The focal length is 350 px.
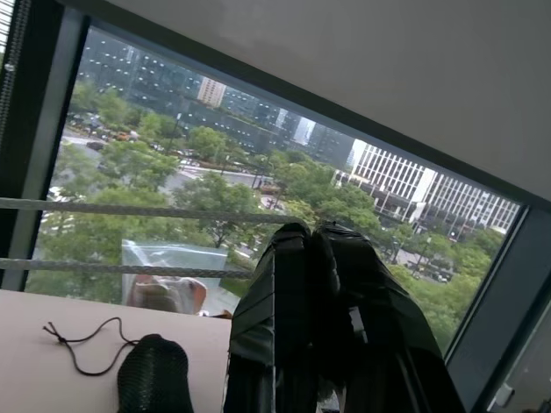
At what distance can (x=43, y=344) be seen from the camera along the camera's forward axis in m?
0.419

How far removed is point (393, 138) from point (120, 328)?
26.99 inches

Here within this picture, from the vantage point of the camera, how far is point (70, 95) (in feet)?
2.176

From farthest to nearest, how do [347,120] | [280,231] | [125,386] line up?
[347,120], [125,386], [280,231]

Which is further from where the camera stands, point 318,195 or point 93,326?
point 318,195

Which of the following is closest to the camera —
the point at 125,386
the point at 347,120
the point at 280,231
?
the point at 280,231

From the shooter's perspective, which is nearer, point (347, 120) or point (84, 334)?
point (84, 334)

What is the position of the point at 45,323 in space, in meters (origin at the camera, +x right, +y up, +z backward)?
(-0.306, -0.157, -0.451)

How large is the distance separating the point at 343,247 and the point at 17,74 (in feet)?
2.265

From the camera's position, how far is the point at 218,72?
2.303 ft

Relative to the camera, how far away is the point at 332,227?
0.282ft

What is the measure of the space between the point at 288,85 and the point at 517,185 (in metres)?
0.718

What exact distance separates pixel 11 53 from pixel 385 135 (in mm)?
736

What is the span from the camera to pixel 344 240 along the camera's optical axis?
3.08 inches

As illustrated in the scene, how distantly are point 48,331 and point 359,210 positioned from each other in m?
0.746

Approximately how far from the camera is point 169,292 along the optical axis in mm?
788

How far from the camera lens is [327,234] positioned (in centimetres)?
8.1

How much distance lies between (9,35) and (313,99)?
0.541 meters

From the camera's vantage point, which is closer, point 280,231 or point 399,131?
point 280,231

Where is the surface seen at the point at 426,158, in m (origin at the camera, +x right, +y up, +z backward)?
(0.379, 0.121, -0.861)

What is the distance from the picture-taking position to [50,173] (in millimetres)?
685

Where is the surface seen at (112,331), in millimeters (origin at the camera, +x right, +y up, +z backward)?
(-229, -177, -480)

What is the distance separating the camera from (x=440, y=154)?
86.5cm
